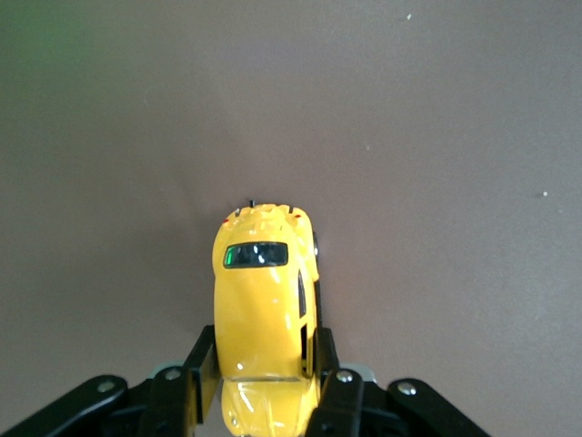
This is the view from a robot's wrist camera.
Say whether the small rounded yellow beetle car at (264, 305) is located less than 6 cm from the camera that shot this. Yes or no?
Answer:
no
